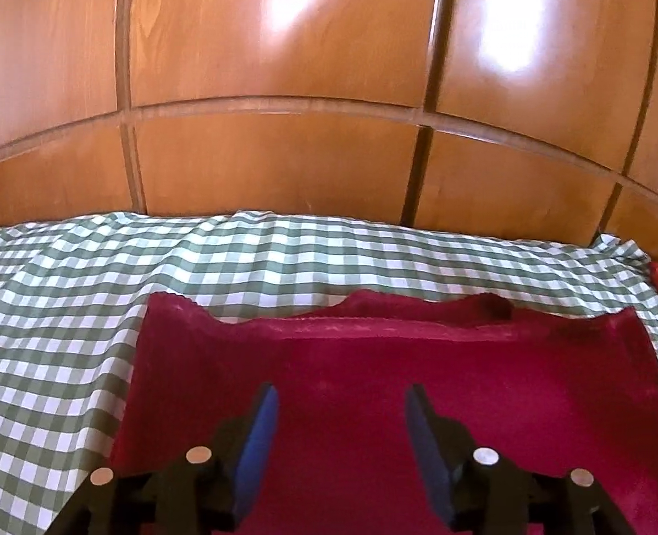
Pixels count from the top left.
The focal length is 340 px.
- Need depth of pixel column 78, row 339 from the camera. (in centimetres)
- 23.1 cm
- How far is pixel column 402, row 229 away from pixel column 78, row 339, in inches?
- 14.6 in
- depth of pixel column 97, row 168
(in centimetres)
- 40.0 cm
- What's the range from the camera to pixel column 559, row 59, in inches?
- 12.9 in
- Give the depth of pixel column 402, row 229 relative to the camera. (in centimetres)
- 40.9 cm
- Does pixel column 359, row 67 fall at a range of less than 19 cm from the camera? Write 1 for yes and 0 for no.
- 0
